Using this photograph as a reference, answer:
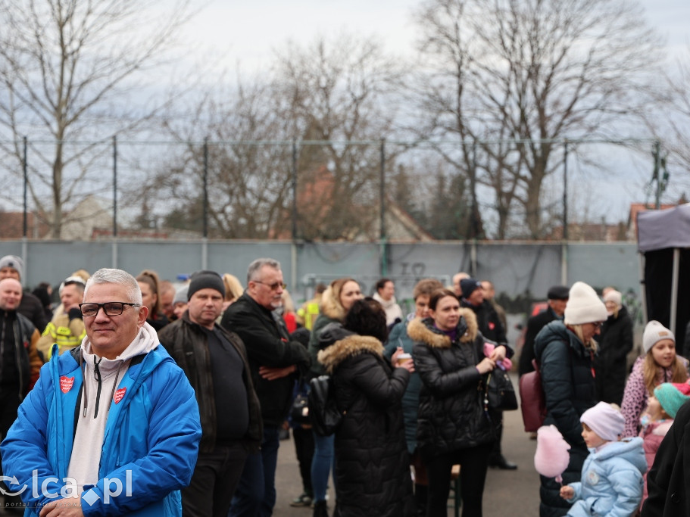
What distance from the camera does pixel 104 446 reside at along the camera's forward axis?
310cm

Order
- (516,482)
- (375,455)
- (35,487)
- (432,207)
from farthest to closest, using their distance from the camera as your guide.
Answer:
(432,207) > (516,482) > (375,455) > (35,487)

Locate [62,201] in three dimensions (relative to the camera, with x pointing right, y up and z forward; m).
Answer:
(-6.61, 1.33, 19.00)

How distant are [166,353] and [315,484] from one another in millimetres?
3614

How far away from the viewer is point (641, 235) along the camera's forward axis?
27.3 ft

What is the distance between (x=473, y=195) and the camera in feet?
59.7

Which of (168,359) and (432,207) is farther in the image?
(432,207)

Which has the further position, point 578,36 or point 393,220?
point 578,36

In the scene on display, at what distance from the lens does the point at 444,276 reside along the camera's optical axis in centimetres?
1774

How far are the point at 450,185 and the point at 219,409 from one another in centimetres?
1410

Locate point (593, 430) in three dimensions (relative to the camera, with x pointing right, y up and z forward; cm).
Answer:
(143, -99, 462)

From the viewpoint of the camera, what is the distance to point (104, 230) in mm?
18417

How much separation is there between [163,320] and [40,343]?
1060 millimetres

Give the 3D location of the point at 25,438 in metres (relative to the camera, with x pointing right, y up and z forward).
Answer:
(-1.25, -0.70, 3.17)

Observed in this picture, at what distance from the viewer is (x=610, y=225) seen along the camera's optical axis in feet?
58.2

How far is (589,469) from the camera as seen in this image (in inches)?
177

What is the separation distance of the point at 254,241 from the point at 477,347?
41.7 ft

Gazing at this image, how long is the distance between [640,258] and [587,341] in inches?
143

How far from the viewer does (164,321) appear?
6.55m

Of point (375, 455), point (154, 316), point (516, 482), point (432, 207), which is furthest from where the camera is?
point (432, 207)

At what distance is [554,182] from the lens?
18060 mm

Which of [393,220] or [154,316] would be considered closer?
[154,316]

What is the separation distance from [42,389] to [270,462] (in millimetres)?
2936
